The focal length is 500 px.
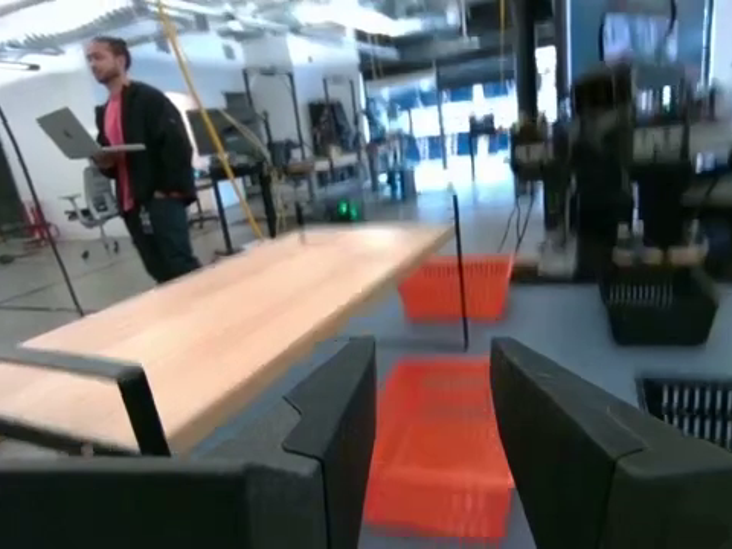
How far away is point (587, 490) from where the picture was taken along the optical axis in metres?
0.063

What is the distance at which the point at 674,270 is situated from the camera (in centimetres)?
59.2

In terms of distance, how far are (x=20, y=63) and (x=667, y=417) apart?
199.64 inches

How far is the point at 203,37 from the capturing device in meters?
3.982

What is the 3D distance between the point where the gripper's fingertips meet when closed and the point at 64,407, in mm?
199

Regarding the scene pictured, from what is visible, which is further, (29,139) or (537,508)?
(29,139)

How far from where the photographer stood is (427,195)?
3.842m

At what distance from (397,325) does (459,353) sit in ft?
0.409

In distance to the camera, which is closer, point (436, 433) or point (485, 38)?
point (436, 433)

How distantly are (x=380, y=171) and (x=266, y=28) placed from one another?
1473 mm

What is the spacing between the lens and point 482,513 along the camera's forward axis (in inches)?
11.44

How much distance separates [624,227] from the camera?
2.194 feet

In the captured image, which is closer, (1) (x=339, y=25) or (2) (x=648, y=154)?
(2) (x=648, y=154)

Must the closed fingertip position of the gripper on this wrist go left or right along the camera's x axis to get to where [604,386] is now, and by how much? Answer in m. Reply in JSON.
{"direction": "right", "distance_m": 0.209}

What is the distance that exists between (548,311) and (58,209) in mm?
4631

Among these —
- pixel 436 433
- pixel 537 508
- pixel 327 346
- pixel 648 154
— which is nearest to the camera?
pixel 537 508

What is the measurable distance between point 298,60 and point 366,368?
4.381 metres

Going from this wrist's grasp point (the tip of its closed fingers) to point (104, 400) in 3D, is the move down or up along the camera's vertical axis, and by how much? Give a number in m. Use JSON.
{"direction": "down", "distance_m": 0.038}

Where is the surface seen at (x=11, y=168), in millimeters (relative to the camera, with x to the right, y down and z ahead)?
(-2788, -833, 3997)

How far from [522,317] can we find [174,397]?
0.496 m

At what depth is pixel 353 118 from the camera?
409.6cm

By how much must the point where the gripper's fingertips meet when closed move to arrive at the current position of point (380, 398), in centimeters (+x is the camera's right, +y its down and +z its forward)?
(-0.4, 7.8, 28.1)

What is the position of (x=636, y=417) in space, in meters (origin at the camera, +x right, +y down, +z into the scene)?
(0.038, 0.020, 0.066)

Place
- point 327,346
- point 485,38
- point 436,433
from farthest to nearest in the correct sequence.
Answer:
point 485,38, point 327,346, point 436,433

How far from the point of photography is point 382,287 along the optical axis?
0.383 metres

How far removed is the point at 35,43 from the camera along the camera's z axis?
4022 mm

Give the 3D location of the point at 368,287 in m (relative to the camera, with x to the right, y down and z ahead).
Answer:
(0.002, 0.010, 0.366)
